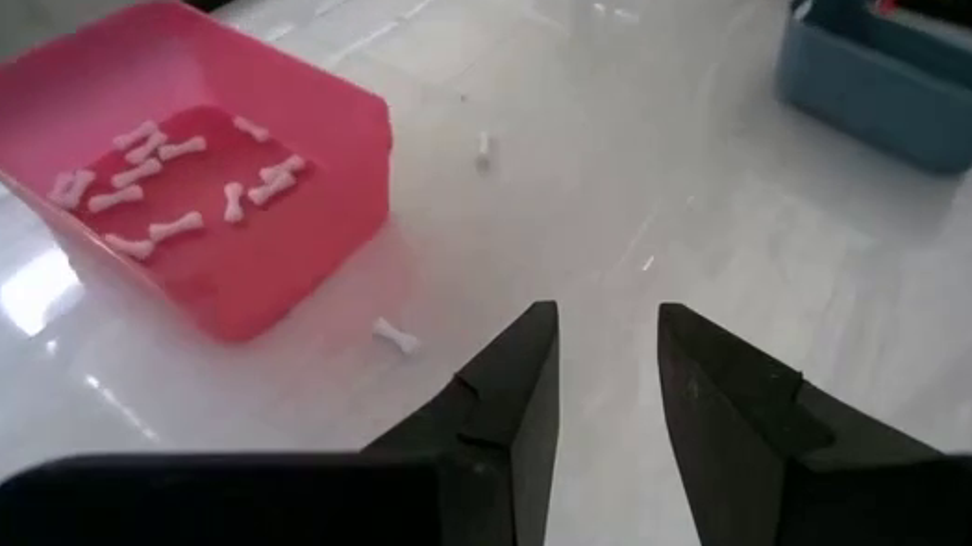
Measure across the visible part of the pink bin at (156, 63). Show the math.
Real span ≈ 18.9 cm
Edge pixels: (48, 45), (349, 254)
Span in pixels = √((349 − 48)² + (254 − 45)²) = 366 px
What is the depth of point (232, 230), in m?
0.310
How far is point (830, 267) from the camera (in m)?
0.320
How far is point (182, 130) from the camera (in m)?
0.357
